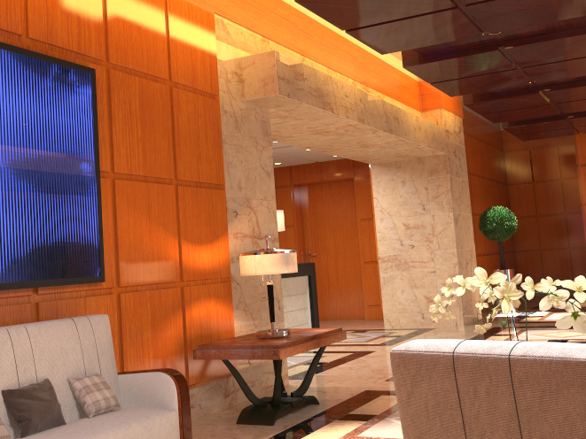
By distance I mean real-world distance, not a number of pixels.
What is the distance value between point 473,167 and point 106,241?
38.9 ft

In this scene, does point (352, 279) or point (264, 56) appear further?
point (352, 279)

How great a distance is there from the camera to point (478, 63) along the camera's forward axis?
900 cm

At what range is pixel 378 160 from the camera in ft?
42.5

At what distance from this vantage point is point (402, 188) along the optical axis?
43.1 feet

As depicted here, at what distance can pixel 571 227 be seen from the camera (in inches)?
732

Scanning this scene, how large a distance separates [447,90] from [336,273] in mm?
5814

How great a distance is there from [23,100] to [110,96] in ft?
3.09

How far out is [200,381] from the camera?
6.28 meters

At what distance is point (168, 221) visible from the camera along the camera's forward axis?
6.01 meters

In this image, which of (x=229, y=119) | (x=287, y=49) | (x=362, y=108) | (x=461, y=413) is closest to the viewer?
(x=461, y=413)

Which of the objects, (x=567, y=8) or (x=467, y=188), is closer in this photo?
(x=567, y=8)

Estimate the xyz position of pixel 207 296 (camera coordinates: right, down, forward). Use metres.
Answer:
(-0.70, 0.62, 6.42)

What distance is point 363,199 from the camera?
48.6 feet

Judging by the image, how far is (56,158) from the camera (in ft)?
15.9

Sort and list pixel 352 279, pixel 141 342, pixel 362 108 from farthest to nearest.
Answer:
pixel 352 279 > pixel 362 108 > pixel 141 342

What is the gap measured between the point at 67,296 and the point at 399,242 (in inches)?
346

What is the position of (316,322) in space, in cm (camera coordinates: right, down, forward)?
(34, 157, 1217)

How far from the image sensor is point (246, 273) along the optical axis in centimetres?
605

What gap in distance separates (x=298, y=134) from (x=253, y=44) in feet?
6.94

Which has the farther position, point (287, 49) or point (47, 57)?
point (287, 49)

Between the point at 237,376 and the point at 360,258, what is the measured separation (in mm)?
8970

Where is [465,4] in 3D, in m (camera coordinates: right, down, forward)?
(1.50, -1.87, 6.85)
